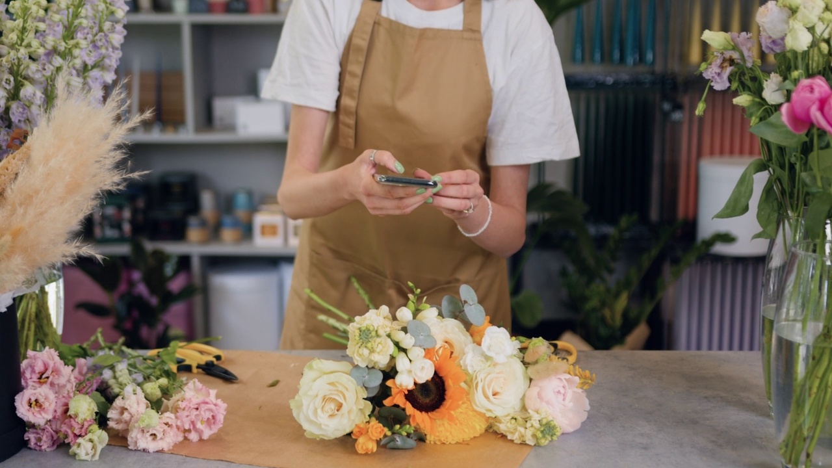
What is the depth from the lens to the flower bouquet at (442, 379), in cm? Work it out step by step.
Opposite edges: (294, 396), (594, 381)
Real size across the line of sight ≈ 35.3 cm
Size in the image = √((594 − 294)² + (396 − 381)²) = 300 px
Focal length ≈ 820 px
Distance from the camera = focal length × real size / size in the image = 820 × 35.3 / 300 = 96.5 cm
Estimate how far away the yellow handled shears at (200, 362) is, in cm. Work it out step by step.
Opposite edges: (169, 364), (238, 377)
Real size across the line of sight ≈ 10.5 cm
Size in the image = √((238 − 169)² + (377 − 364)²) = 70 px
Distance from the camera = focal length × real size / size in the image = 820 × 10.5 / 70 = 123.0 cm
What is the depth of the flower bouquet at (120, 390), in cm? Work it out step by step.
Opposite edges: (18, 417), (213, 390)
Real size across the line of sight ≈ 23.9 cm
Size in the image = √((213 − 18)² + (417 − 390)²) = 197 px
Distance from the camera = focal length × real size / size in the image = 820 × 23.9 / 197 = 99.5 cm
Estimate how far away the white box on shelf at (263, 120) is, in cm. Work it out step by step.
Opposite edges: (235, 118), (286, 119)
Real size across the line of sight ≈ 19.6 cm
Size in the image = √((286 − 235)² + (119 − 118)²) = 51 px
Distance from the camera = focal length × real size / size in the image = 820 × 19.6 / 51 = 315.1 cm
